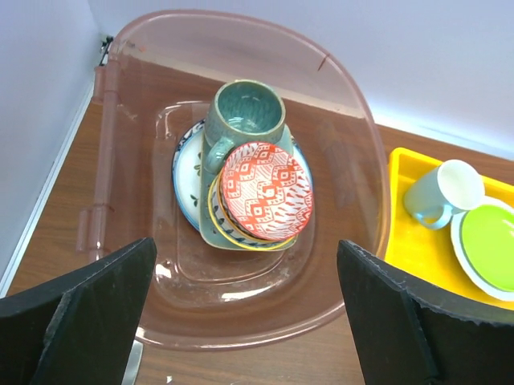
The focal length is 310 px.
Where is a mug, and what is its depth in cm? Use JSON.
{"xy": [452, 190], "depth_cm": 48.8}
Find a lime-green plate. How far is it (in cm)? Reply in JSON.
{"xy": [483, 232], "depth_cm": 54.5}
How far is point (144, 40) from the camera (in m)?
0.41
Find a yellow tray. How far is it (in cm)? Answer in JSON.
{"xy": [420, 250], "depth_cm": 54.1}
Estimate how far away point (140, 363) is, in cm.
39.9
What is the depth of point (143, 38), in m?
0.40
